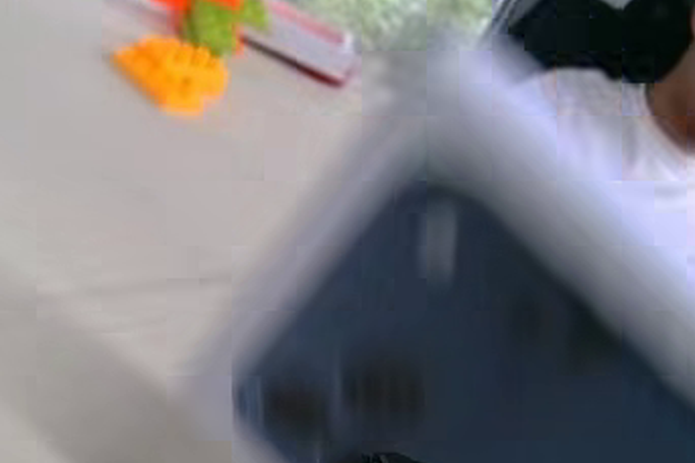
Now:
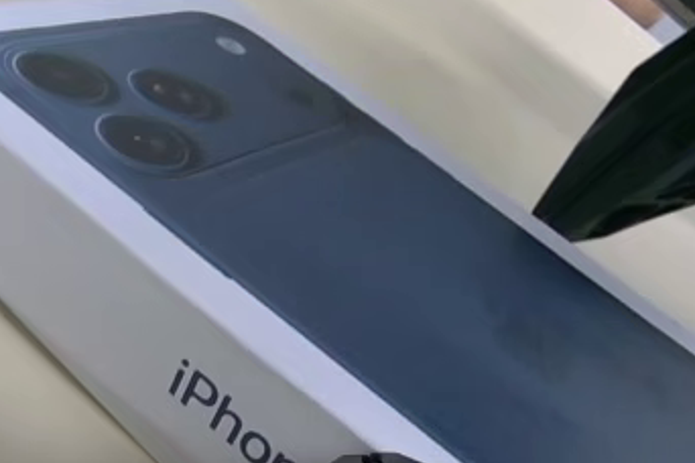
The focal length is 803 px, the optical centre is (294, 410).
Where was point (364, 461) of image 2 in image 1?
on the gripper
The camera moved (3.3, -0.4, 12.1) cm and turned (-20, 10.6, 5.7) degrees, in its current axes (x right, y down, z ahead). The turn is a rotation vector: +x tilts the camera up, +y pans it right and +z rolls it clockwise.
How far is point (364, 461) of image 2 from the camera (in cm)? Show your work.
Match in image 1: it moves with the camera, so can't triangulate
Estimated depth ≈ 9.4 cm
